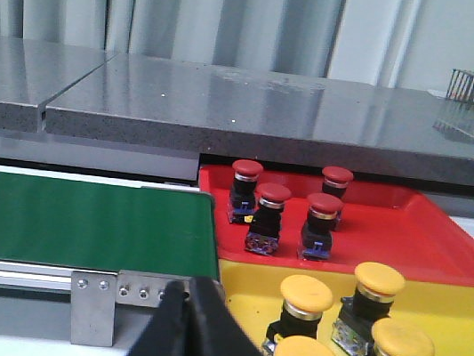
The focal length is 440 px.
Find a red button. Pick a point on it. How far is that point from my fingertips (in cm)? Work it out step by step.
Where the fingertips would meet: at (197, 313), depth ≈ 11.7 cm
Red button: at (247, 167), depth ≈ 52.9 cm
Forward = object depth − fingertip depth = 52.9 − 11.7 = 41.2 cm
Right of the fingertips ≈ 7.1 cm
Down from the fingertips ≈ -6.3 cm
Straight-line distance = √(forward² + right² + down²) = √(41.2² + 7.1² + (-6.3)²) = 42.3 cm
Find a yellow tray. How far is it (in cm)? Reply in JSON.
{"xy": [441, 308], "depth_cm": 43.2}
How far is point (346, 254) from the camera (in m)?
0.514
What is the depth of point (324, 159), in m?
0.618
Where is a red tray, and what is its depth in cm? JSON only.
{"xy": [391, 226], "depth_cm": 59.9}
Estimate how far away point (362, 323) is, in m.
0.356
